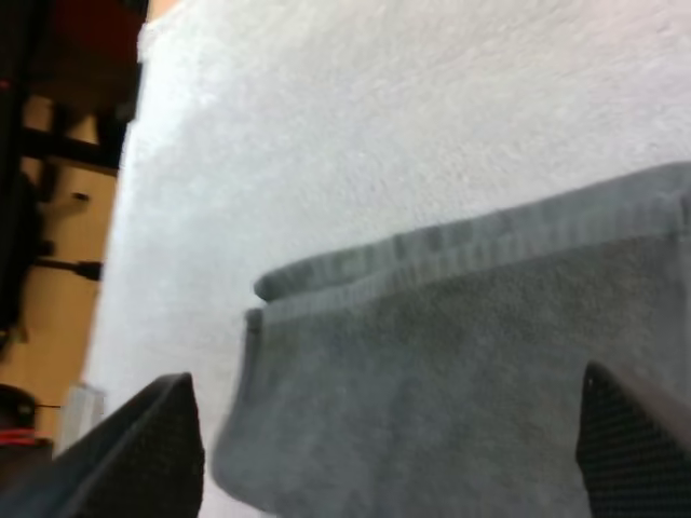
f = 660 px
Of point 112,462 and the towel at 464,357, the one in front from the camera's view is point 112,462.
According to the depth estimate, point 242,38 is 20.6 in from the camera.
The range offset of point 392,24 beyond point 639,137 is 5.0 in.
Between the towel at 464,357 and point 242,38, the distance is 13.7 in.
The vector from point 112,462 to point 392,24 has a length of 13.5 in.
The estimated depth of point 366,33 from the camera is 15.6 in.
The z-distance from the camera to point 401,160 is 14.0 in.
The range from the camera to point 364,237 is 14.5 in.
